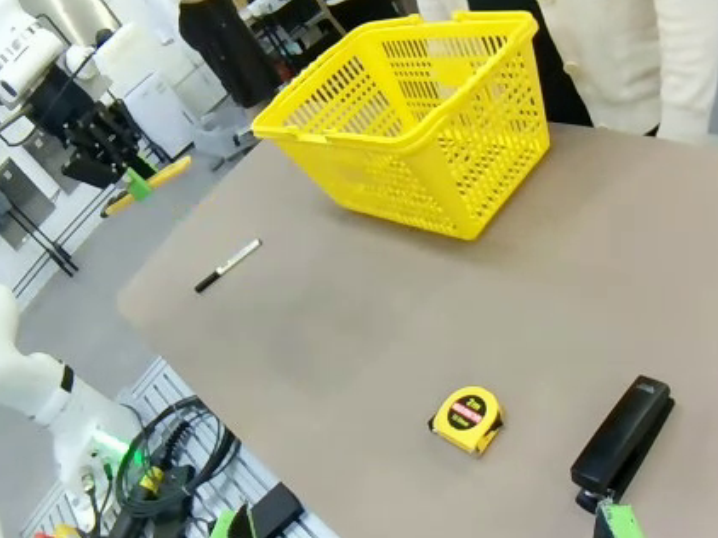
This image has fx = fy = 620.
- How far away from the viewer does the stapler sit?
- 18.3 in
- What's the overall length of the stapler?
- 4.8 in
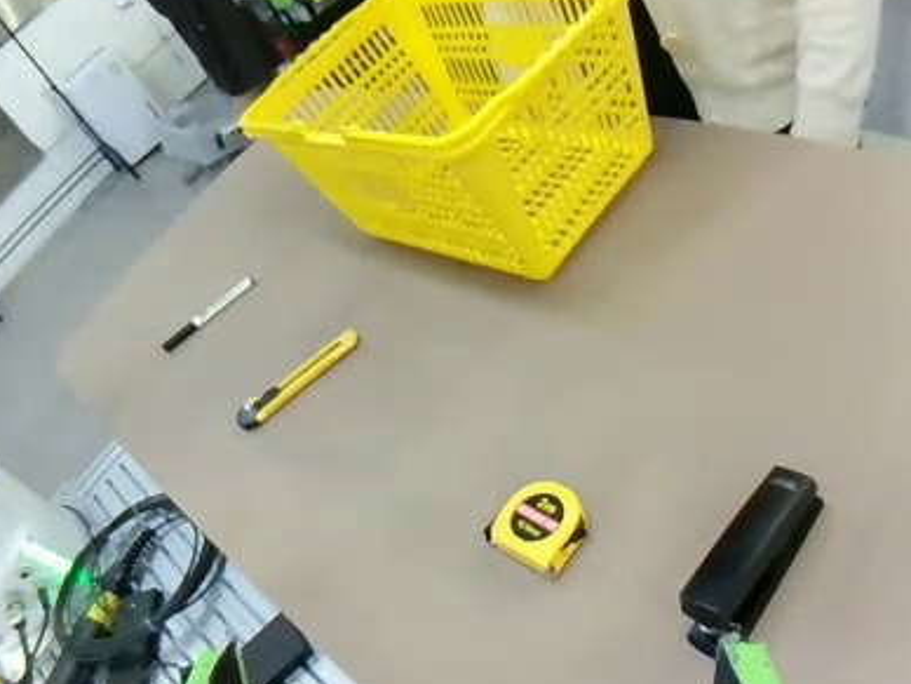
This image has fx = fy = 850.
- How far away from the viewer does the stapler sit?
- 18.2 in
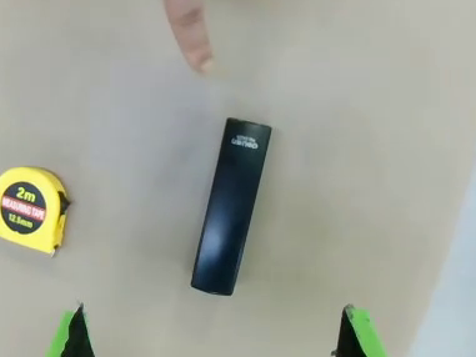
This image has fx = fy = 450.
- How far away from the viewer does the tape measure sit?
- 12.4 in
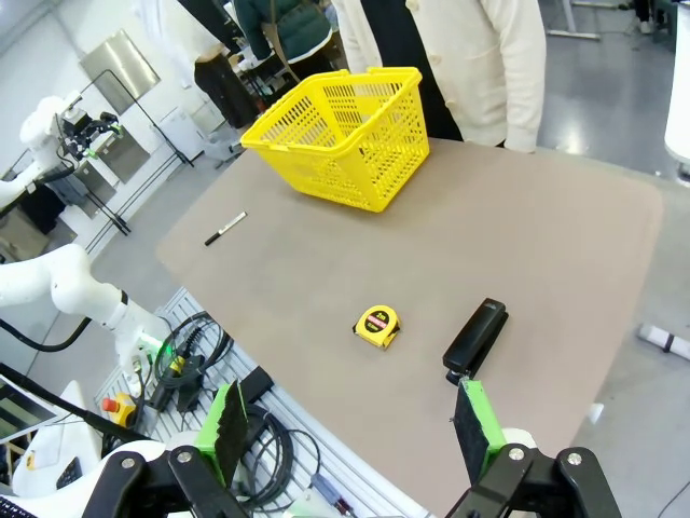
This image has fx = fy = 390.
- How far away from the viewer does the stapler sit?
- 18.2 in
